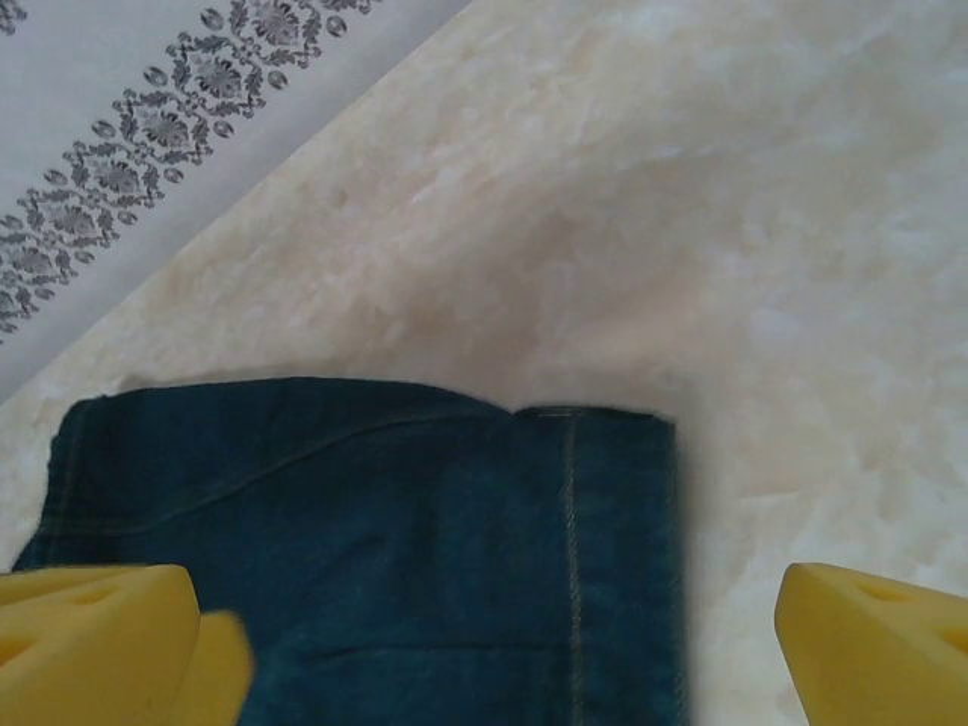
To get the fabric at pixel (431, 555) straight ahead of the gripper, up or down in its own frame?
Down.
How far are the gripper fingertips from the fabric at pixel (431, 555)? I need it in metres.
About 0.179 meters.
